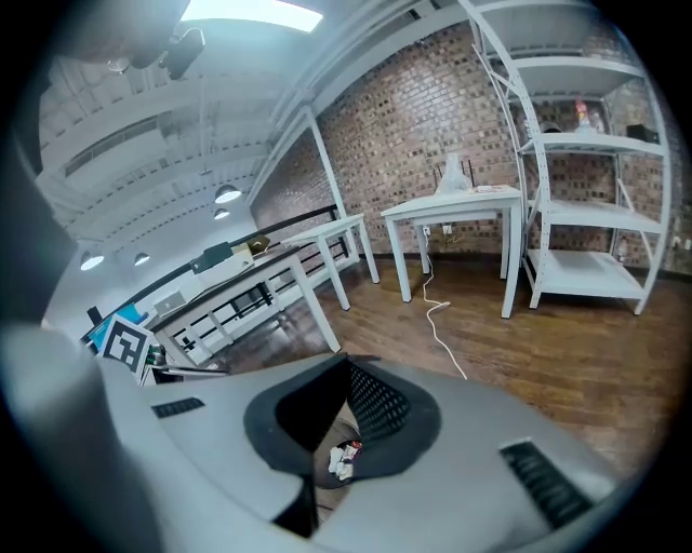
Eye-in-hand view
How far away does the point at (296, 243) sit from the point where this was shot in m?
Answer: about 1.52 m
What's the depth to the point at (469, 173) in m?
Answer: about 1.12 m
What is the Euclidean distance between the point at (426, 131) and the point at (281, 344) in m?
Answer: about 2.38 m
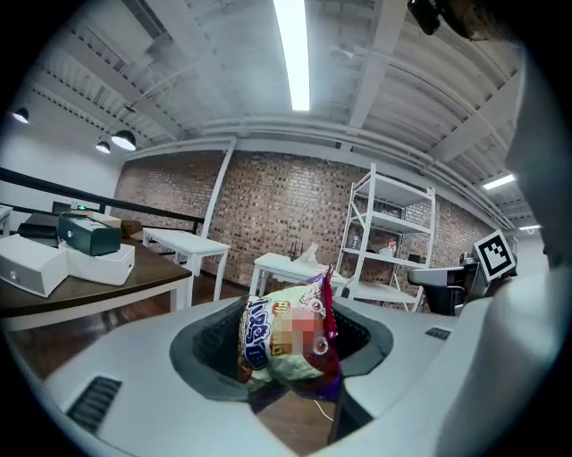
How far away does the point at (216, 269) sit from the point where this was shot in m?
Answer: about 2.07 m
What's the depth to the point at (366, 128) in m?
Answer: about 1.66 m
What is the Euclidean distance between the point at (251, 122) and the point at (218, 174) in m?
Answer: about 1.07 m
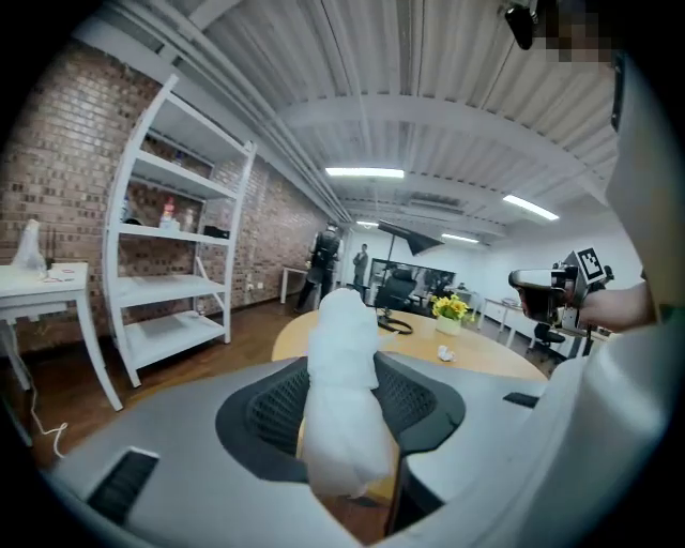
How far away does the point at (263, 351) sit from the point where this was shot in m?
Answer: about 1.43 m
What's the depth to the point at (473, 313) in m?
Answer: about 4.56 m
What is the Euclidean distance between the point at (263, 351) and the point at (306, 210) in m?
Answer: about 3.20 m
